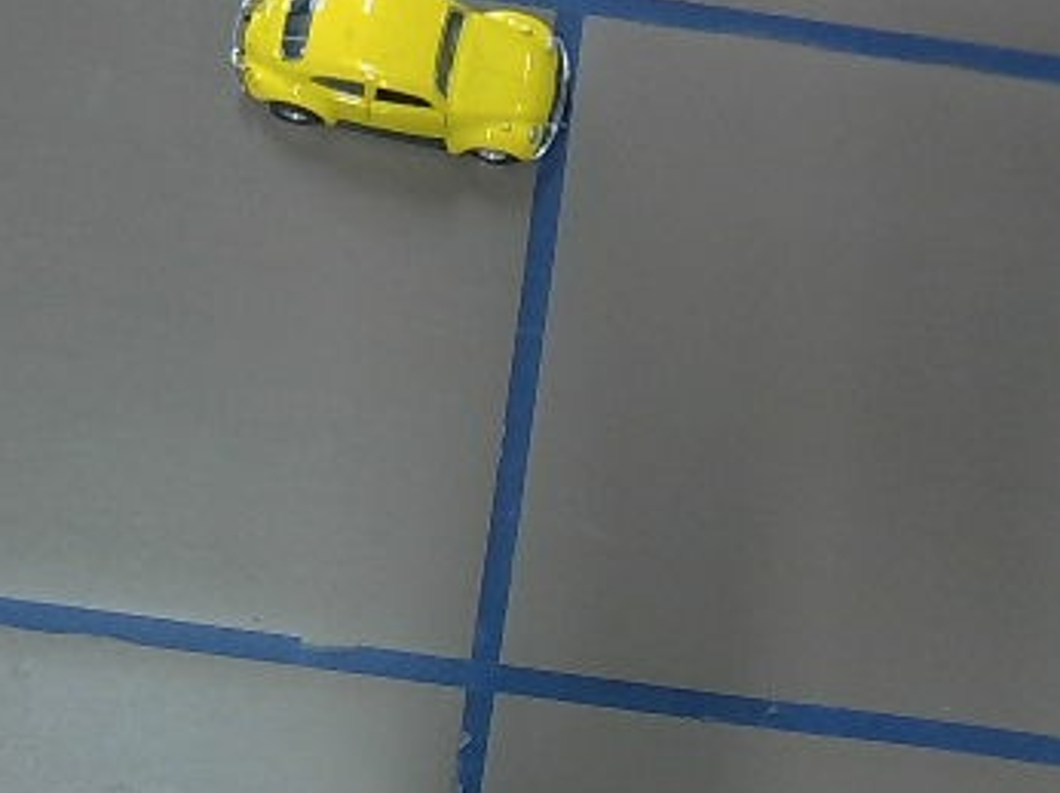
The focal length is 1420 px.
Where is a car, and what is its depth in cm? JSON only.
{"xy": [332, 47], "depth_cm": 45.6}
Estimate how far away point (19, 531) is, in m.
0.49
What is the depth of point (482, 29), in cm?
46.4
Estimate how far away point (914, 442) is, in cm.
49.9
